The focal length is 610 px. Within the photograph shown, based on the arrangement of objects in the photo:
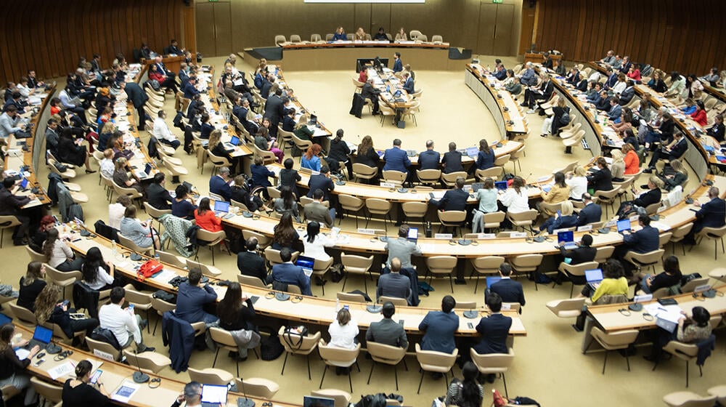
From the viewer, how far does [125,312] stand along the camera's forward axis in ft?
26.4

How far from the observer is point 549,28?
28859 mm

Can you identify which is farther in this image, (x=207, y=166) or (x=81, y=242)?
(x=207, y=166)

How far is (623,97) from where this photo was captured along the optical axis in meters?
20.0

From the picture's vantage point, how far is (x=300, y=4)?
96.8ft

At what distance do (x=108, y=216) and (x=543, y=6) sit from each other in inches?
908

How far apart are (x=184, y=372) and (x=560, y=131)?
1409 centimetres

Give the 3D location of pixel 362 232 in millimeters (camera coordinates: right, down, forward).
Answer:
(-7, 529, 10898)

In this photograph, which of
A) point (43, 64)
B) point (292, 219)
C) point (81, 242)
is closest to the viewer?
point (81, 242)

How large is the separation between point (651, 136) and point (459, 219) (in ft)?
26.6

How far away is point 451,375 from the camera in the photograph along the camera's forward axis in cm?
863

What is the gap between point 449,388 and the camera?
6.95 m

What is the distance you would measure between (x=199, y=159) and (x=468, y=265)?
24.8 ft

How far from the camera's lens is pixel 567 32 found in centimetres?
2856

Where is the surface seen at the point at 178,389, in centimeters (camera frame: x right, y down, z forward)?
(-215, 218, 707)

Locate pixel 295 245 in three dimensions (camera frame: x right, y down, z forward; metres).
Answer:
(-1.13, 0.70, 10.18)

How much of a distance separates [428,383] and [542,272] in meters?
3.73

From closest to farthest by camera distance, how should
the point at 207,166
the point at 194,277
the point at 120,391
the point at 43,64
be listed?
the point at 120,391 < the point at 194,277 < the point at 207,166 < the point at 43,64

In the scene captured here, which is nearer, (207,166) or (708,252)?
(708,252)

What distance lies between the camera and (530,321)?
32.1 ft

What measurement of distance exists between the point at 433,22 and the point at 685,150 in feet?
58.0

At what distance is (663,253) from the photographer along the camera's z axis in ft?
36.2

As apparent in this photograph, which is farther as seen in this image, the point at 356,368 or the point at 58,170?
the point at 58,170
